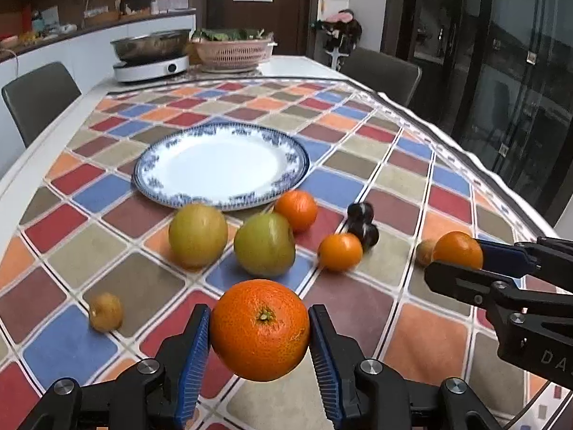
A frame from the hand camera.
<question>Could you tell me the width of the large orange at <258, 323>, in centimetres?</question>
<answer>3.7</answer>
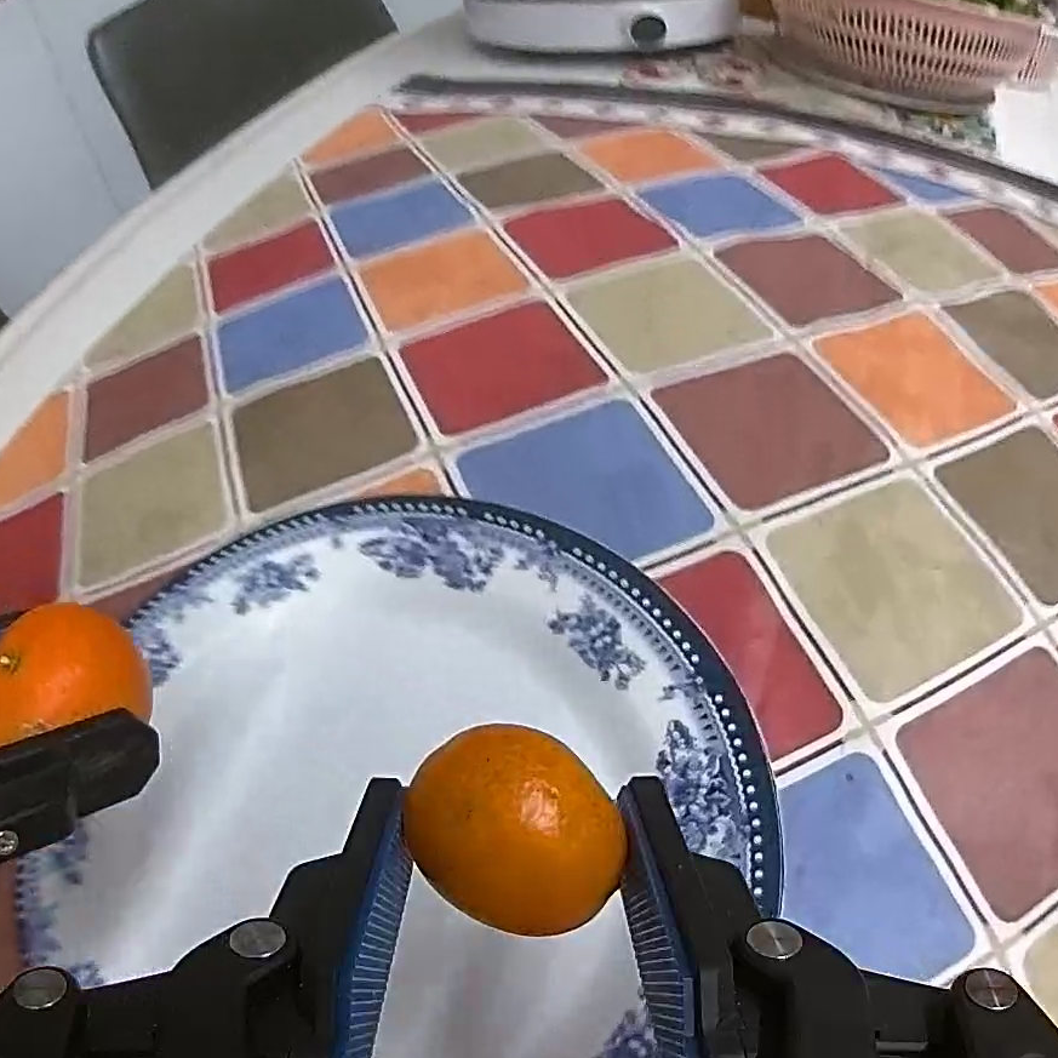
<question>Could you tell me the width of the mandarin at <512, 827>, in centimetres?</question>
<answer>3.4</answer>
